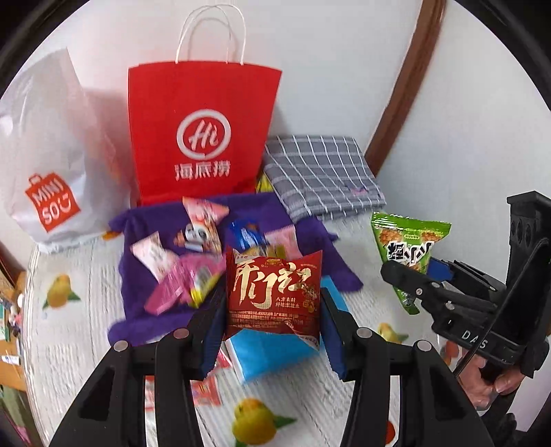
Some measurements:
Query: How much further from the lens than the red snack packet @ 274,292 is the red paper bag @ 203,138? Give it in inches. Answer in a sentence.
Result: Measured from the camera, the red paper bag @ 203,138 sits behind the red snack packet @ 274,292 by 7.3 in.
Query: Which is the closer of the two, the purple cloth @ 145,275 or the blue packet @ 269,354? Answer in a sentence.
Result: Comparing the purple cloth @ 145,275 and the blue packet @ 269,354, the smaller distance from the camera belongs to the blue packet.
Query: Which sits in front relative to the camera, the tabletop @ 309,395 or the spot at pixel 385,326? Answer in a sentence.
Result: In the comparison between the tabletop @ 309,395 and the spot at pixel 385,326, the closer to the camera is the tabletop @ 309,395.
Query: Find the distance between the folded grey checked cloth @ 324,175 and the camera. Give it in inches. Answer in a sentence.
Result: In camera coordinates, the folded grey checked cloth @ 324,175 has a depth of 19.0 in.
